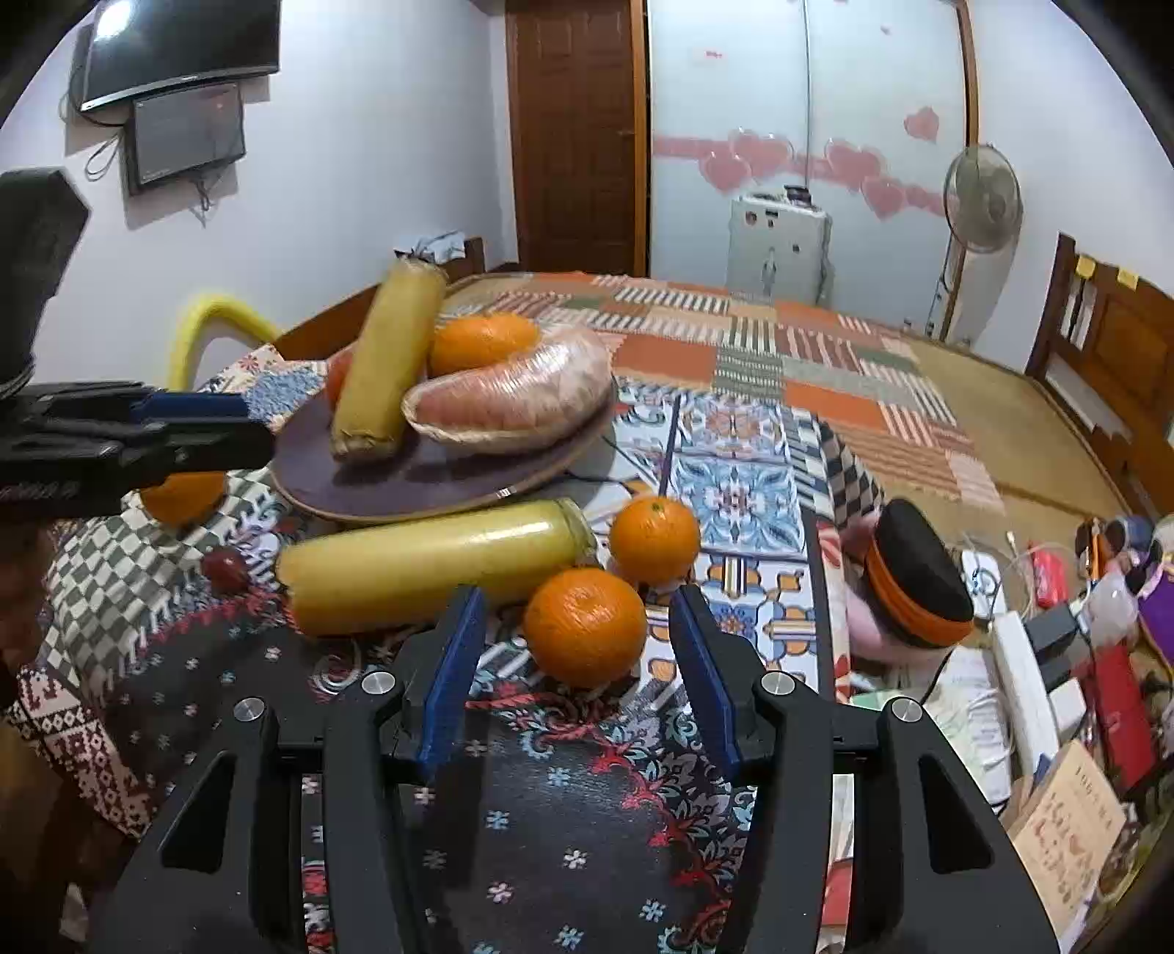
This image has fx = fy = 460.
What's the big orange near column 585, row 624's width? (Unit: cm) No need to be exact. About 4 centimetres.
Which is nearer in depth, the plate near column 430, row 478 or the big orange near column 585, row 624? The big orange.
Distance between the plate near column 430, row 478 and the big orange near column 585, row 624 please
(Unit: cm) No need to be exact. About 12 centimetres.
